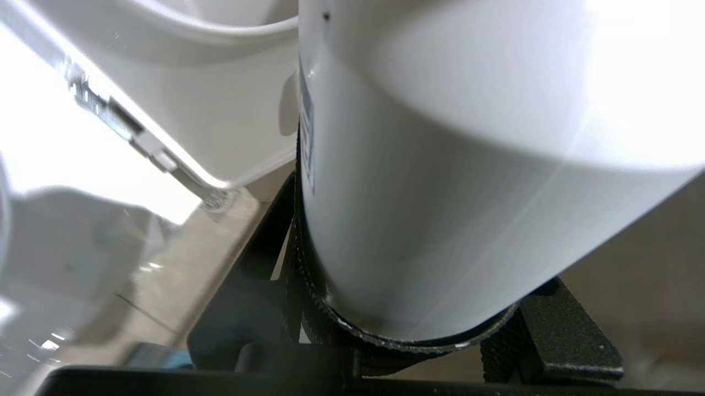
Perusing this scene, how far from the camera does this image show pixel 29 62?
0.28 metres

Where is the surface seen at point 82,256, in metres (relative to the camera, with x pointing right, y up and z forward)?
(-0.224, -0.047, 0.291)

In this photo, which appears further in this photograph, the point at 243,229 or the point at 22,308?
the point at 243,229

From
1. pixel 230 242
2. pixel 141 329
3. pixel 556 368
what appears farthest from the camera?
pixel 230 242

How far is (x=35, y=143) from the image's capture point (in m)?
0.27

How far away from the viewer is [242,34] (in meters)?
0.23

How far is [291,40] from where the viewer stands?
235 mm

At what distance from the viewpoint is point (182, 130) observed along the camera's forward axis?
0.31 m

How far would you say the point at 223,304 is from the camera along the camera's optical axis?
0.232 feet

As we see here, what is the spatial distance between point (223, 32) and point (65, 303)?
9.61 inches

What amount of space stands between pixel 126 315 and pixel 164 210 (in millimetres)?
458

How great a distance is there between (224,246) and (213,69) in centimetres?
67.0

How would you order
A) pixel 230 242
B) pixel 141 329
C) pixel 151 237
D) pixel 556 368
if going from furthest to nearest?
1. pixel 230 242
2. pixel 141 329
3. pixel 151 237
4. pixel 556 368

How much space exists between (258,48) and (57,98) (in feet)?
0.60

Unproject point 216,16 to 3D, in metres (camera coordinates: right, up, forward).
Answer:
(-0.095, 0.127, 0.244)

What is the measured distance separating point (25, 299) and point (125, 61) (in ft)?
0.63

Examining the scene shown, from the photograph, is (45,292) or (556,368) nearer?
(556,368)

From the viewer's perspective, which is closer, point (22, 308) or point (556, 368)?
point (556, 368)

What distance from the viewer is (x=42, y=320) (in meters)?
0.27

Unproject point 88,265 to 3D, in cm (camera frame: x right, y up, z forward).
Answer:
(-22.0, -5.5, 29.4)

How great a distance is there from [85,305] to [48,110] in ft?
0.53

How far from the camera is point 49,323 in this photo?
26.9 centimetres

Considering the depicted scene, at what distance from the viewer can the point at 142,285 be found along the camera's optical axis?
0.70 meters
